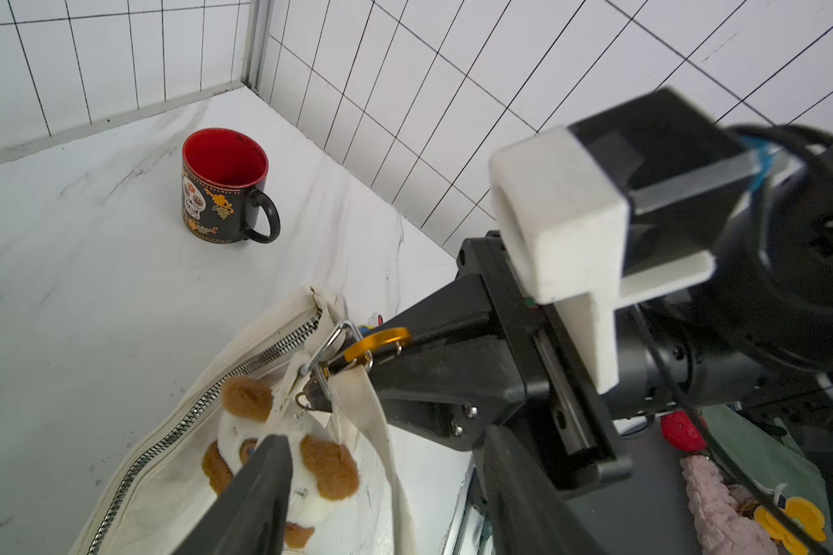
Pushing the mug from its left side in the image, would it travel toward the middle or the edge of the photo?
The middle
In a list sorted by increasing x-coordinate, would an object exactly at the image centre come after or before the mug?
After
